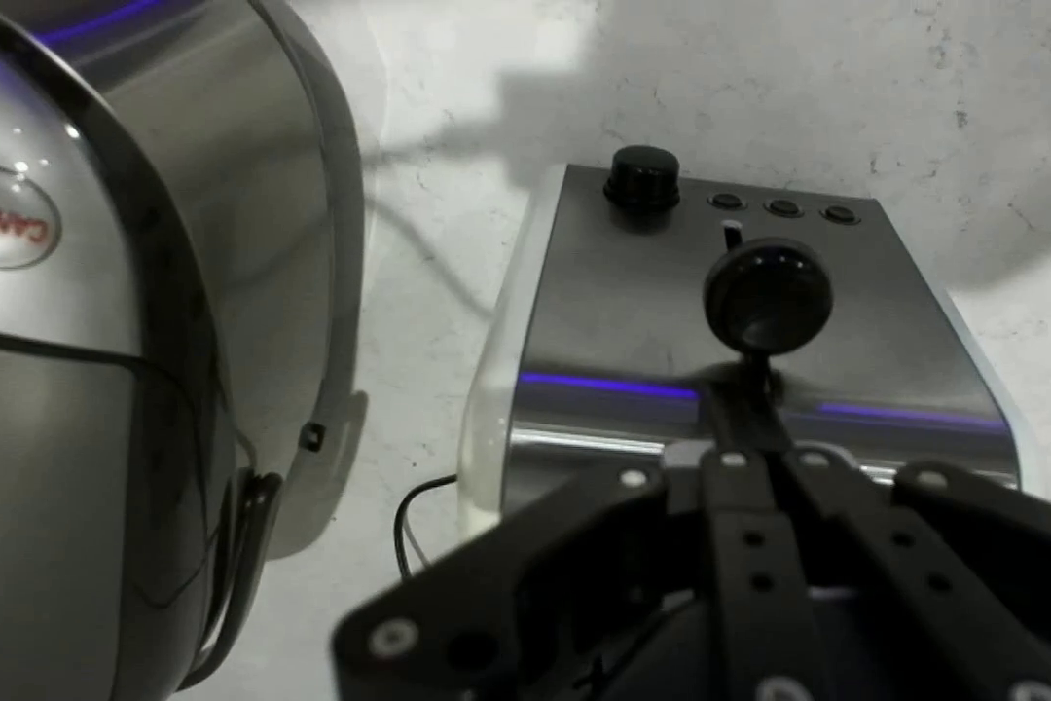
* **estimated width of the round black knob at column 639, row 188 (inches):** 1
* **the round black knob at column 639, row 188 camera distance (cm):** 26
